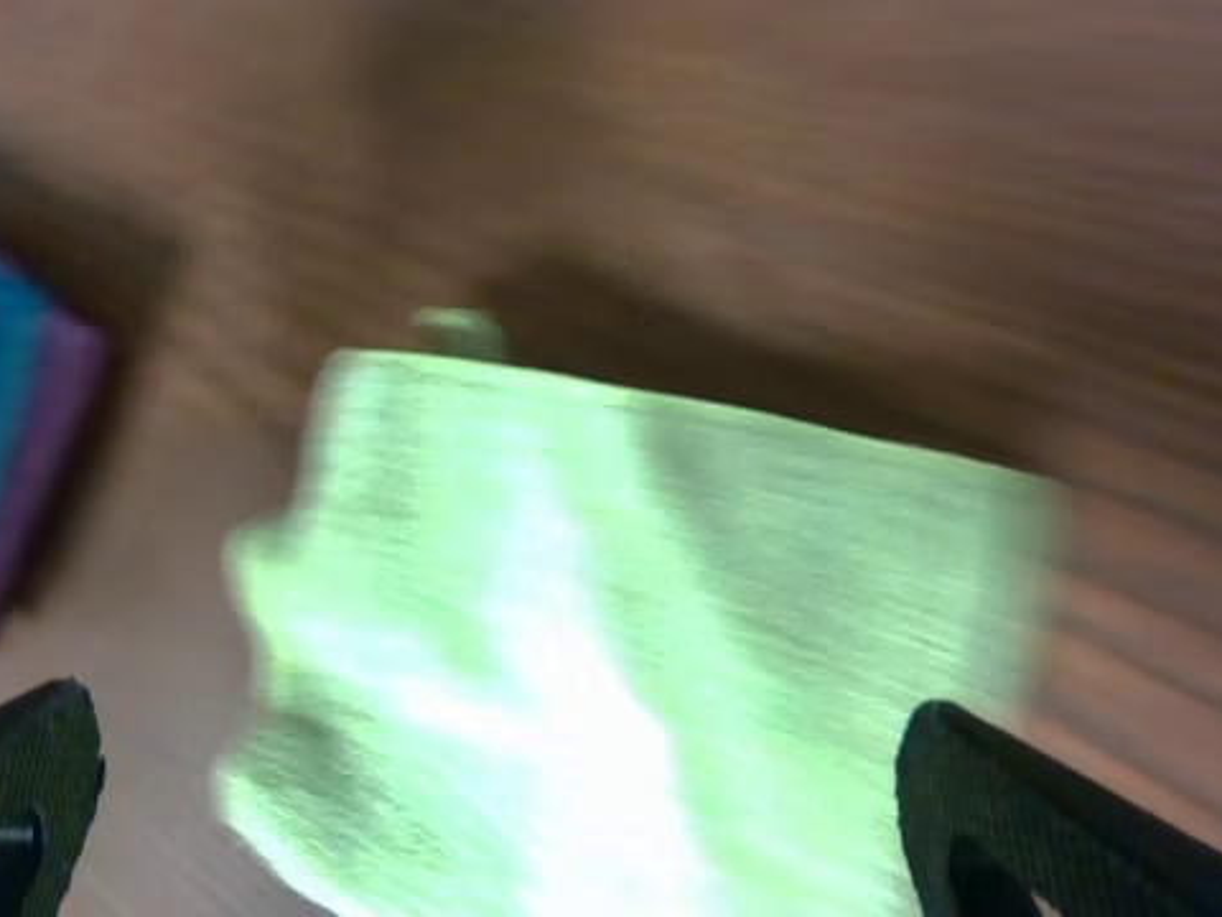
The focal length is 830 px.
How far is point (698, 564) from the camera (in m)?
0.16
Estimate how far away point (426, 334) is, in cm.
23.2
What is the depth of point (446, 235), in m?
0.23
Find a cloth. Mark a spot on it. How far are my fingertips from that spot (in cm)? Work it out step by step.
Where the fingertips would meet: pixel (492, 758), depth ≈ 9.5 cm
Cloth: pixel (617, 599), depth ≈ 16.6 cm
Ahead = object depth − fingertip depth = 16.6 − 9.5 = 7.1 cm
Right of the fingertips ≈ 2.5 cm
Down from the fingertips ≈ -0.6 cm
Distance = √(ahead² + right² + down²) = √(7.1² + 2.5² + (-0.6)²) = 7.6 cm
